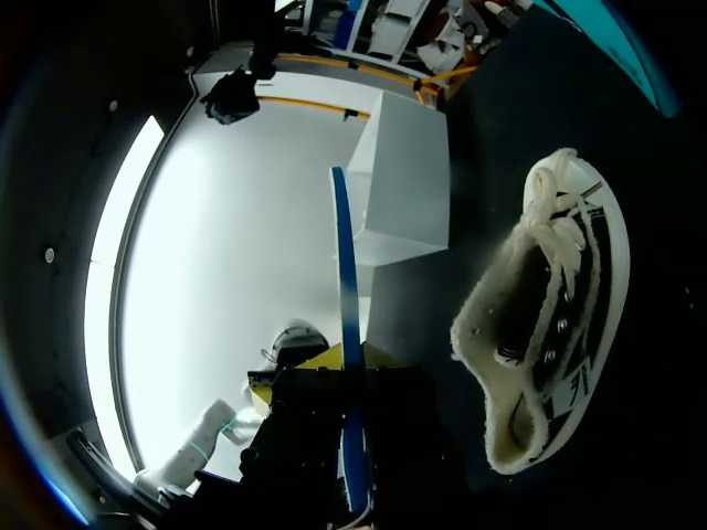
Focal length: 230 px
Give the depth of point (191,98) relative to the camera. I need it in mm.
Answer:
1429mm or so.
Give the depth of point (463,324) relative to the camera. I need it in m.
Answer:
About 0.151m.
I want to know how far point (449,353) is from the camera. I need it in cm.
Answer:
Close to 29.6cm.
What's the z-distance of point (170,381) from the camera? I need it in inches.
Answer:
Roughly 48.9in.
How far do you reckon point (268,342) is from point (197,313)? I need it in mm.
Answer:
I'd say 575mm.
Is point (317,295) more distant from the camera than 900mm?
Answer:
Yes
